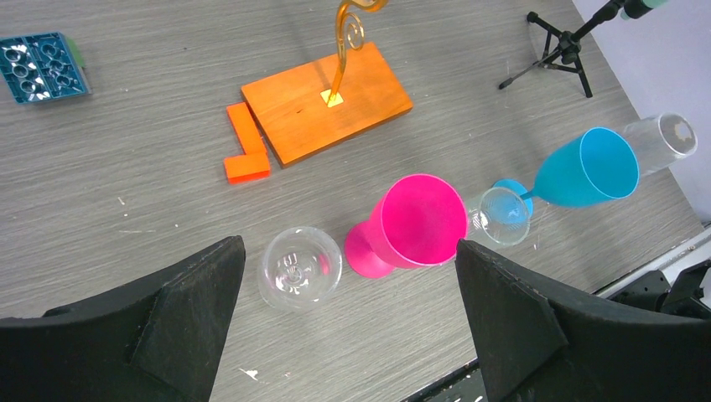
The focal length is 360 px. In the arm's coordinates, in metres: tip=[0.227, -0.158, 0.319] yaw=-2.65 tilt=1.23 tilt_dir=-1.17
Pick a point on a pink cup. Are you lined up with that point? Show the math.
Pink cup: pixel (411, 234)
Where the gripper would land, going straight down: (305, 285)
Error right in the image ≈ 0.122 m
Error up in the image ≈ 0.067 m
Image right, in the arm's axes = (cos(yaw), sin(yaw)) = (cos(-2.65), sin(-2.65)) = (-0.882, -0.472)
Image up, in the arm's axes = (-sin(yaw), cos(yaw)) = (0.472, -0.882)
Move = error right × image right + error up × image up = 0.122 × (-0.882, -0.472) + 0.067 × (0.472, -0.882) = (-0.076, -0.117) m
New position = tip + move = (0.227, -0.158) + (-0.076, -0.117) = (0.151, -0.275) m
Length of the move = √((-0.076)² + (-0.117)²) = 0.140 m
Lined up (within 0.02 m)? 0.140 ≥ 0.02, so no
